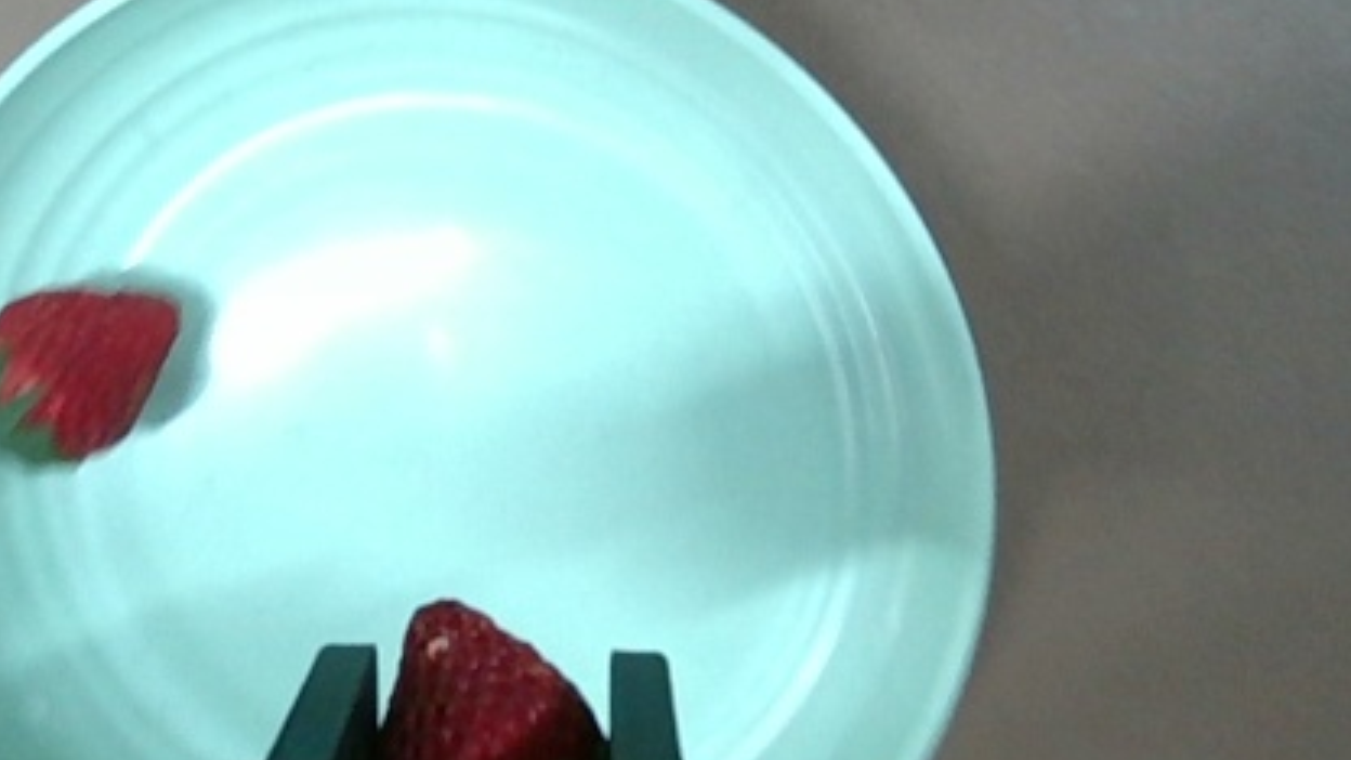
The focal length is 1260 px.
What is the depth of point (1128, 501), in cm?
22.9
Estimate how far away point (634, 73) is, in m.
0.214
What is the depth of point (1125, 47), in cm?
21.9
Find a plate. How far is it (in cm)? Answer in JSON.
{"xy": [582, 345], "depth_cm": 23.1}
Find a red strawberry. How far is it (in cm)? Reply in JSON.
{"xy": [56, 375], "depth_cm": 21.3}
